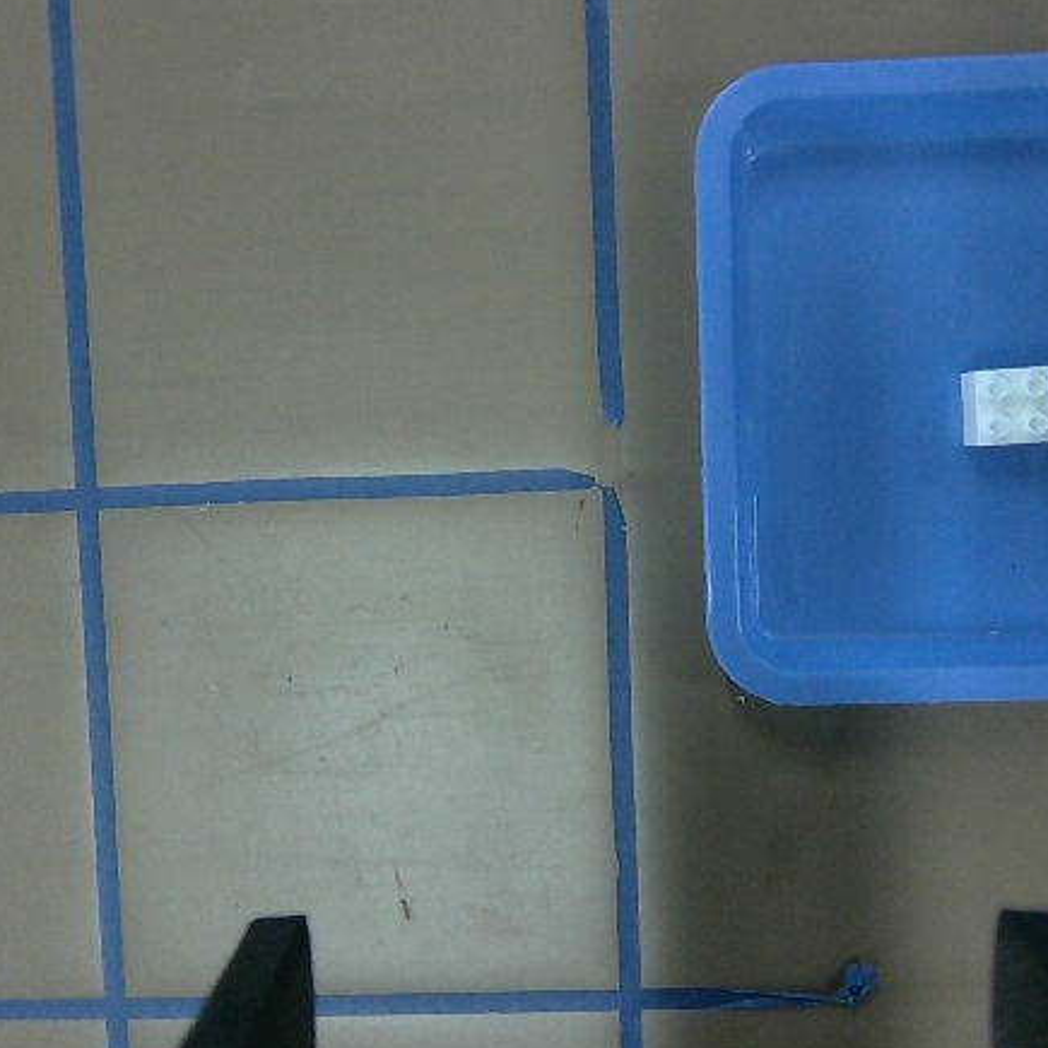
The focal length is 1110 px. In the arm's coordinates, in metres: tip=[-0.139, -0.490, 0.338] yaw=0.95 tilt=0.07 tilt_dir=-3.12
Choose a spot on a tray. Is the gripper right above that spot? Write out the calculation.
Tray: pixel (921, 220)
Going straight down, the gripper lands at: (634, 614)
Offset right in the image ≈ 0.126 m
Offset up in the image ≈ 0.174 m
Image right, in the arm's axes = (cos(yaw), sin(yaw)) = (cos(0.95), sin(0.95)) = (0.582, 0.813)
Image up, in the arm's axes = (-sin(yaw), cos(yaw)) = (-0.813, 0.582)
Move = offset right × image right + offset up × image up = 0.126 × (0.582, 0.813) + 0.174 × (-0.813, 0.582) = (-0.068, 0.204) m
Goal = tip + move = (-0.139, -0.490) + (-0.068, 0.204) = (-0.207, -0.286) m
Distance to move = √((-0.068)² + 0.204²) = 0.215 m
Lined up (within 0.02 m)? 0.215 ≥ 0.02, so no
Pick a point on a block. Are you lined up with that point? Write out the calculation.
Block: pixel (1008, 401)
Going straight down, the gripper lands at: (634, 614)
Offset right in the image ≈ 0.158 m
Offset up in the image ≈ 0.093 m
Image right, in the arm's axes = (cos(yaw), sin(yaw)) = (cos(0.95), sin(0.95)) = (0.582, 0.813)
Image up, in the arm's axes = (-sin(yaw), cos(yaw)) = (-0.813, 0.582)
Move = offset right × image right + offset up × image up = 0.158 × (0.582, 0.813) + 0.093 × (-0.813, 0.582) = (0.016, 0.183) m
Goal = tip + move = (-0.139, -0.490) + (0.016, 0.183) = (-0.123, -0.307) m
Distance to move = √(0.016² + 0.183²) = 0.184 m
Lined up (within 0.02 m)? 0.184 ≥ 0.02, so no
